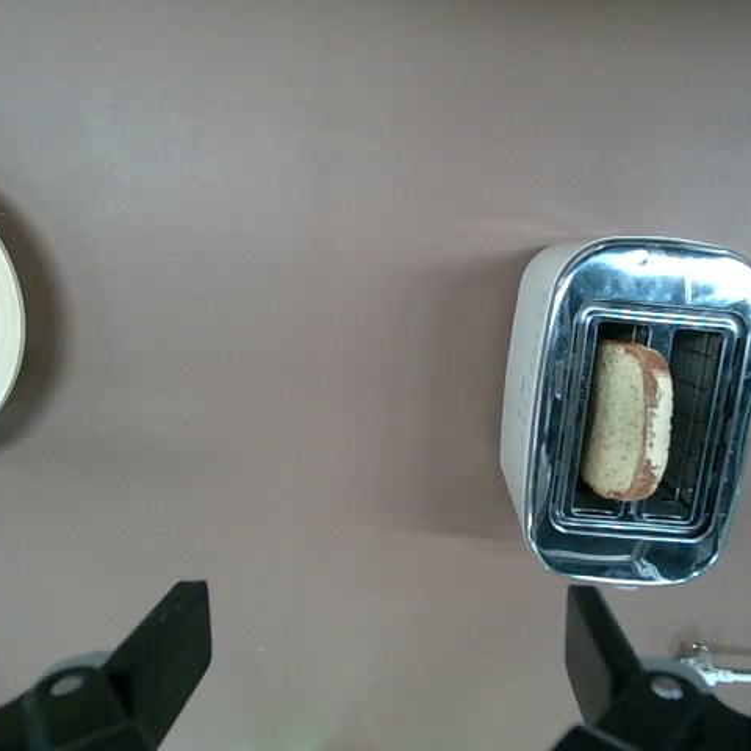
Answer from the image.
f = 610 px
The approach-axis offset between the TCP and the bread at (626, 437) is 23.2 centimeters.
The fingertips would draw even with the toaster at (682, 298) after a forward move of 24.8 centimeters.
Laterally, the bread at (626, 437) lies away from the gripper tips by 13.9 centimeters to the right.
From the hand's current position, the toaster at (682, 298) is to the right.
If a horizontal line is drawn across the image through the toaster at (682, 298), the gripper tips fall below it.
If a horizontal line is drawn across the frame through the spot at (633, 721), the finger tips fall above it.
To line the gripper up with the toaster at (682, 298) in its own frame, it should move 17.9 centimeters to the right and 8.5 centimeters up.
